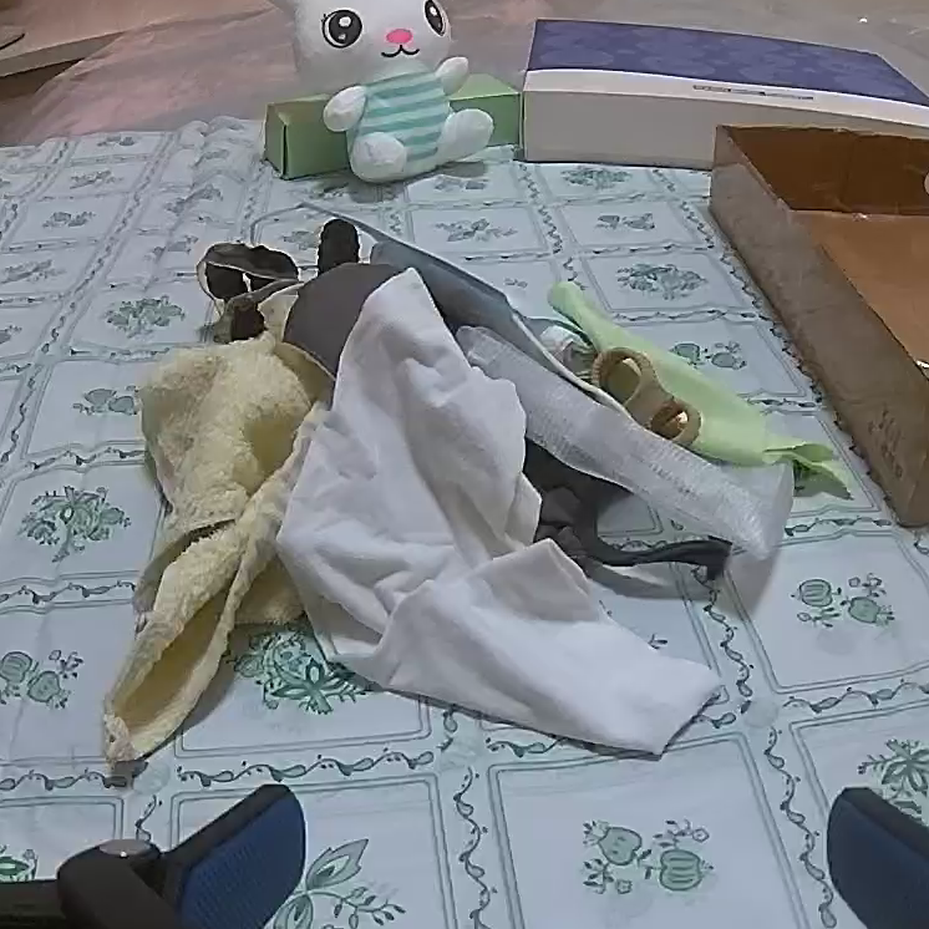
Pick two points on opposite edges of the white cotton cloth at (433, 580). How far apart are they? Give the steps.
Physical size ≈ 8.9 cm
Edge pixels: (329, 653), (539, 506)
Size in the image = sqrt((539 - 329)^2 + (653 - 506)^2) = 256 px
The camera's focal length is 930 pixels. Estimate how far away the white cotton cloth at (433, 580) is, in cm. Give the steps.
Depth = focal length * physical size / size in the image = 930 * 8.9 / 256 = 32.3 cm
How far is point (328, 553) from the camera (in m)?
0.299
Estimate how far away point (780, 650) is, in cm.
33.0
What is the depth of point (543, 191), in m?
0.620
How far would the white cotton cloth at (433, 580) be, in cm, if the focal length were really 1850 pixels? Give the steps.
Depth = focal length * physical size / size in the image = 1850 * 8.9 / 256 = 64.3 cm
